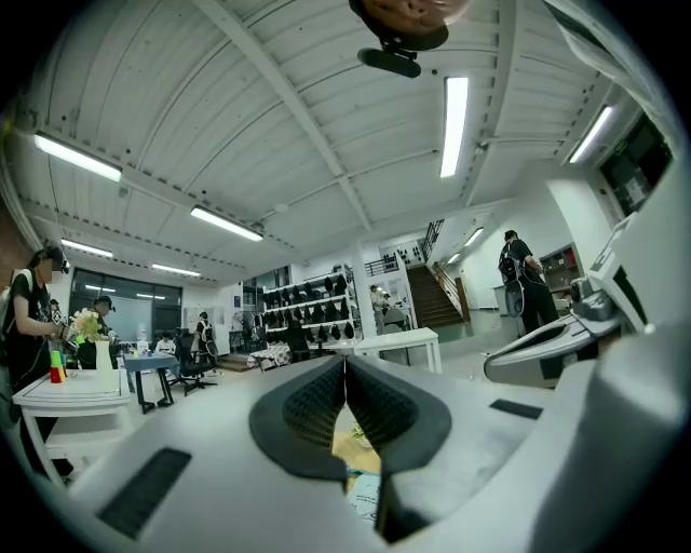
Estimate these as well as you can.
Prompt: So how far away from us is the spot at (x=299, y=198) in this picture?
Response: Approx. 228 cm

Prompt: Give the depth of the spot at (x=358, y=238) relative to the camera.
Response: Approx. 348 cm

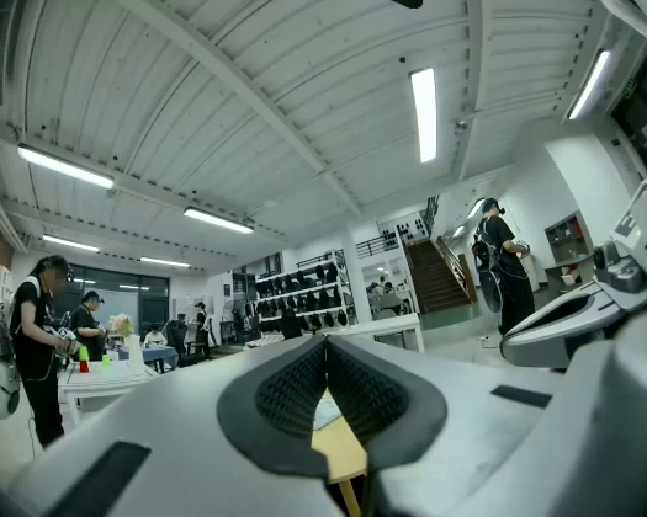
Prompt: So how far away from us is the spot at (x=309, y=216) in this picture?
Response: Approx. 379 cm

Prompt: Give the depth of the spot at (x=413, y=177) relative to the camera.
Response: Approx. 301 cm

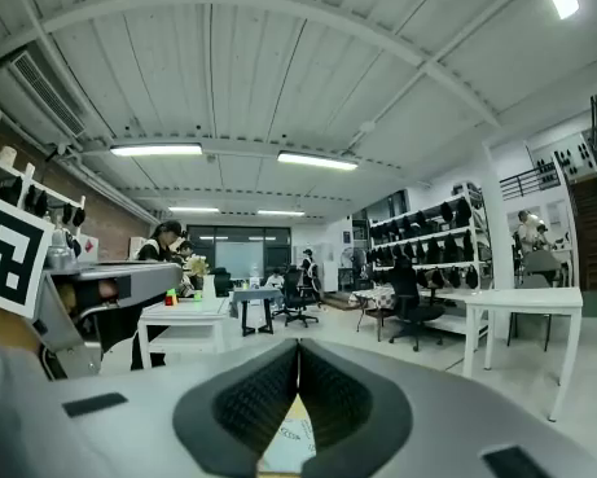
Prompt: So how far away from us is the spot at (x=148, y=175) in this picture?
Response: Approx. 324 cm

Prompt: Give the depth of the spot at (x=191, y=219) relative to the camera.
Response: Approx. 444 cm

